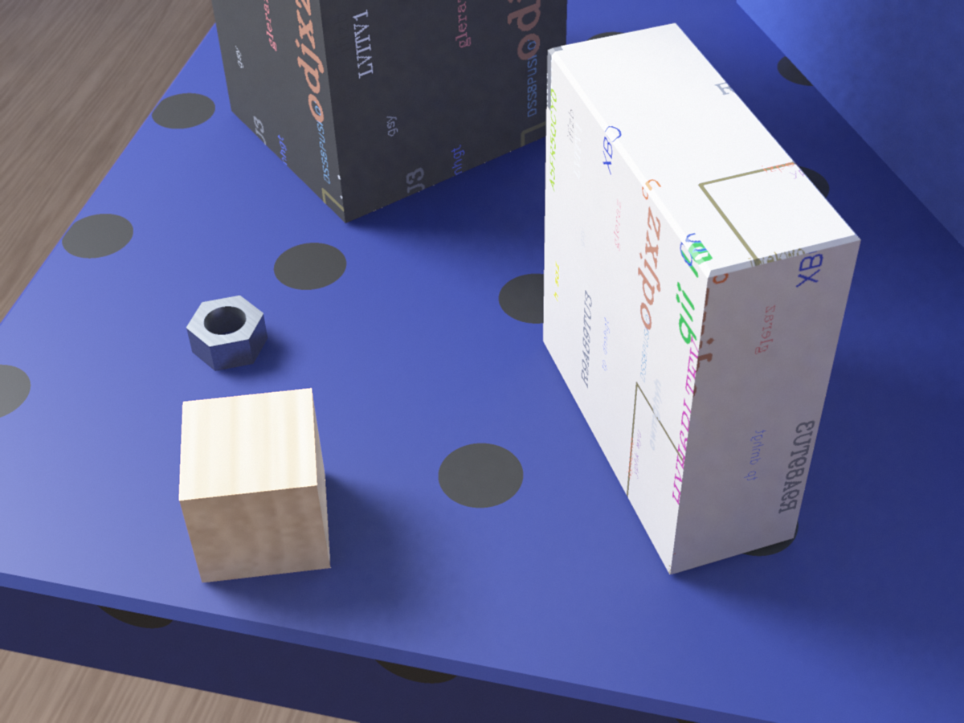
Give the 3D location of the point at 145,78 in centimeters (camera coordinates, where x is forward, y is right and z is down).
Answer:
(178.8, -44.3, -37.3)

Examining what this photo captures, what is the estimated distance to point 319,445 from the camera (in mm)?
290

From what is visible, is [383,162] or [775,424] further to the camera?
[383,162]

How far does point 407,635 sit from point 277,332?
3.75 inches

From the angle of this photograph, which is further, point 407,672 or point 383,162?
point 383,162

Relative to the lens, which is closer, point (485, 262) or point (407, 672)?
point (407, 672)

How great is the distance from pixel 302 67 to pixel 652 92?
116 mm

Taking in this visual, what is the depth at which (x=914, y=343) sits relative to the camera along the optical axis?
0.327 meters

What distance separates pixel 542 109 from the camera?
0.382m

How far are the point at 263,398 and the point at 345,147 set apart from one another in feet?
0.300

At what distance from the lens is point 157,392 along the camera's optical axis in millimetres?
320

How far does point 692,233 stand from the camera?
0.751 feet

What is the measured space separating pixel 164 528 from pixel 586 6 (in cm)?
23.7

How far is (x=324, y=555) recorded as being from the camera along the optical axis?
0.279 m

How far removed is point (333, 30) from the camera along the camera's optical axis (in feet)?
1.062

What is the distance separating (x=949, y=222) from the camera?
0.355m

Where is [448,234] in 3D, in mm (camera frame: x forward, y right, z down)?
(360, -9, -34)
